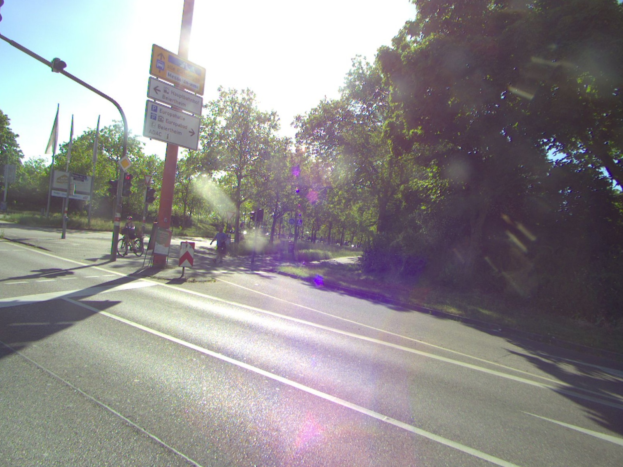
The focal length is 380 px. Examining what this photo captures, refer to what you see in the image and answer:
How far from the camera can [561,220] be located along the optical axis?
15604 mm

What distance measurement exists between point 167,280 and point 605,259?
13.2 meters

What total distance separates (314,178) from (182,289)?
78.0 ft

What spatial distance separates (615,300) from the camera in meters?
10.9

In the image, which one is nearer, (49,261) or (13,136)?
(49,261)

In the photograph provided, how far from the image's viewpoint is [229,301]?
28.9 ft

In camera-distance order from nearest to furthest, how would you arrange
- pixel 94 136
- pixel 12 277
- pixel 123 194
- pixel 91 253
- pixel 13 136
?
pixel 12 277 < pixel 123 194 < pixel 91 253 < pixel 94 136 < pixel 13 136

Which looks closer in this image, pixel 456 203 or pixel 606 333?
pixel 606 333

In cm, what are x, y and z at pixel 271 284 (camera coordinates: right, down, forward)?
(-138, 171, 1324)

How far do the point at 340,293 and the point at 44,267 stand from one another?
896 cm

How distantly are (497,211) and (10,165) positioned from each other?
63430 millimetres

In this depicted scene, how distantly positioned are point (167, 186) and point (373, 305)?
50.4 m

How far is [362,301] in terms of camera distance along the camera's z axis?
40.2 ft

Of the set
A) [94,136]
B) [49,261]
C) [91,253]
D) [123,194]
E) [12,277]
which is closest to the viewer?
[12,277]

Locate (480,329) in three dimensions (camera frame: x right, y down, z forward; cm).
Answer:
(427, 235, 980)

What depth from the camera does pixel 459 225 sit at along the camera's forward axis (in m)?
17.5

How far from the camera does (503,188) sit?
11.5 m

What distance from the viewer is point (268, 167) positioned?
34.9 meters

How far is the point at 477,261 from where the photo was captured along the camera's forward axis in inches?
544

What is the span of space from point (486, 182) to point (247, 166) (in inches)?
1025

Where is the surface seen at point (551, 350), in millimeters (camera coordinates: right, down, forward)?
(5205, 2448, 8433)

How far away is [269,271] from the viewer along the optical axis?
18.3 m
